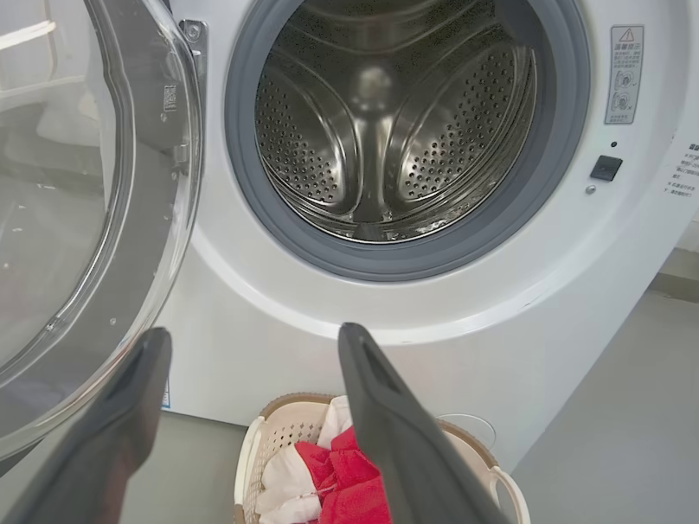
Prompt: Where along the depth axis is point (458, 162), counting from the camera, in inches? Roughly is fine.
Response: 33 inches

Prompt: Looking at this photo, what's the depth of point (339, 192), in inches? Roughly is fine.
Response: 35 inches

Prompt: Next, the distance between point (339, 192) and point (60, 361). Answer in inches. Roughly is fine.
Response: 27 inches

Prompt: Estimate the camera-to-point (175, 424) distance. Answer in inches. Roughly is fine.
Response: 25 inches

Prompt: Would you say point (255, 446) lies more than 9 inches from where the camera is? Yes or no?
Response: Yes

